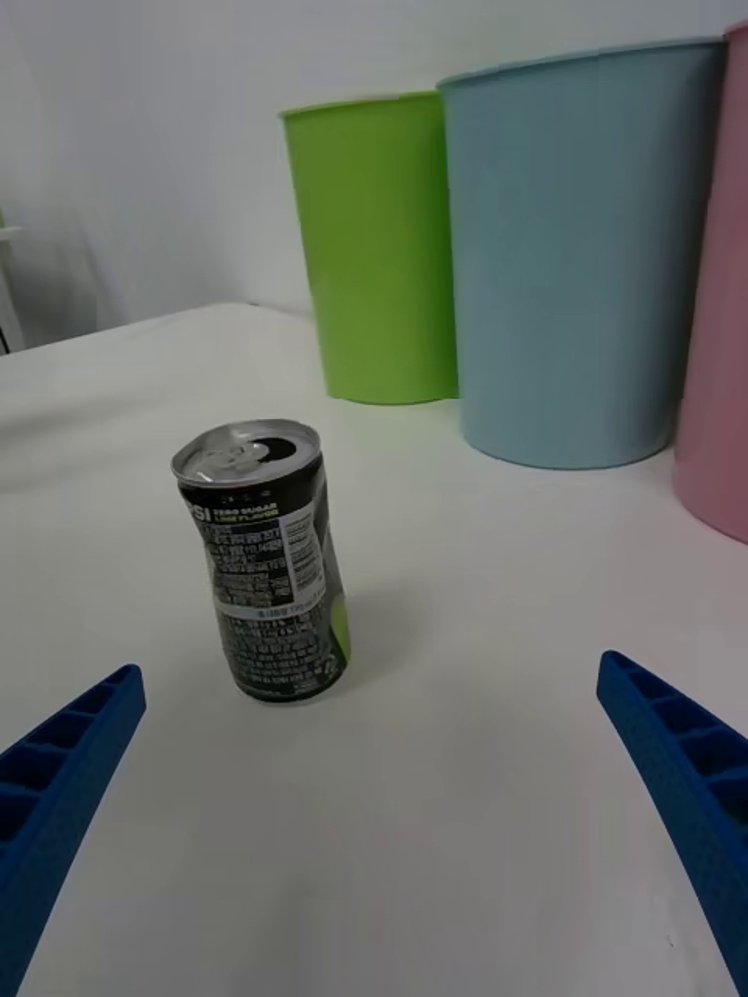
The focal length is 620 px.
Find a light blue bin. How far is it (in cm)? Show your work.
Location: (577, 223)
Opposite edges: (581, 57), (608, 464)
Size in the image = √((608 - 581)² + (464 - 57)²) = 408 px
Physical size ≈ 21.5 cm
Depth = focal length × physical size / size in the image = 620 × 21.5 / 408 = 32.7 cm
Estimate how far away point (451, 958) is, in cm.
16.3
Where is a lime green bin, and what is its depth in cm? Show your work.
Location: (373, 206)
Opposite edges: (360, 100), (398, 403)
Size in the image = √((398 - 360)² + (403 - 100)²) = 305 px
Physical size ≈ 21.8 cm
Depth = focal length × physical size / size in the image = 620 × 21.8 / 305 = 44.3 cm
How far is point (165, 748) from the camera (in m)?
0.234
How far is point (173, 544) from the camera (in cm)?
36.2
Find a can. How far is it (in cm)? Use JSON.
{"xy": [261, 507], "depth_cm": 20.1}
